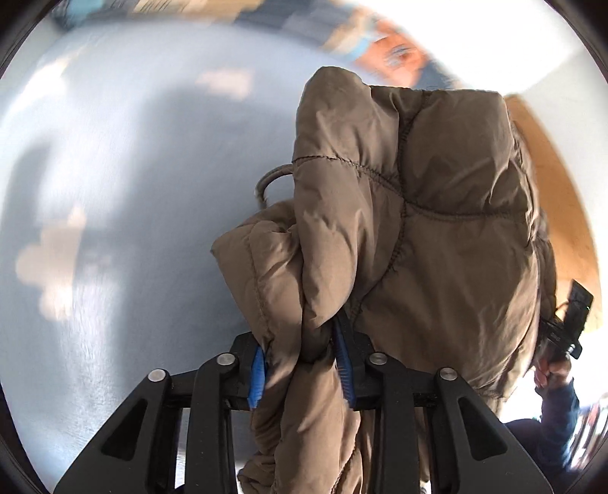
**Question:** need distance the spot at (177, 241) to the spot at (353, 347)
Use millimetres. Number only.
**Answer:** 156

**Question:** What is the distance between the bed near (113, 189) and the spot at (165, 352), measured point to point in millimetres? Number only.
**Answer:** 148

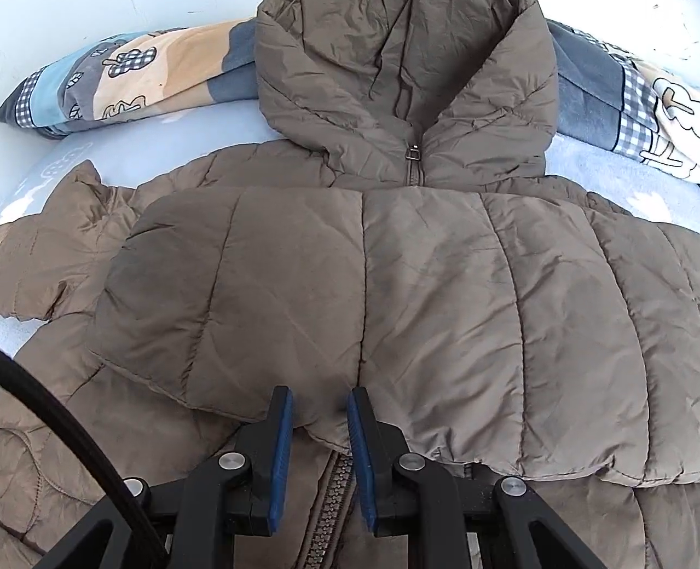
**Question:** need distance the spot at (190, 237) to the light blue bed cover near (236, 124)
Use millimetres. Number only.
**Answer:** 307

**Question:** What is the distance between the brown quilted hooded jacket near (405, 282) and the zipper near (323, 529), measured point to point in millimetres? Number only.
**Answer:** 110

